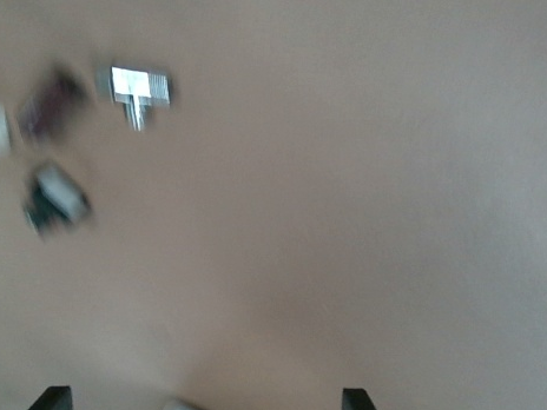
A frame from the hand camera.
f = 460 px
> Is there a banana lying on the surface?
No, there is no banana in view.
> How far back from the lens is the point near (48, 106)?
Looks like 35.6 cm.
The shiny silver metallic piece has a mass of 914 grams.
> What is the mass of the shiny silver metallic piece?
914 grams
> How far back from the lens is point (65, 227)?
43.4 cm.
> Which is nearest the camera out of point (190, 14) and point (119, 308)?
Point (190, 14) is the nearer one.
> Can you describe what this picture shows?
A few small, mostly blurry objects, including a shiny silver metallic piece and a dark reddish-brown one, sit toward the upper left of a plain beige-grey surface, with dark gripper tips at the bottom edge.
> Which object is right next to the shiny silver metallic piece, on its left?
A blurry dark reddish-brown object
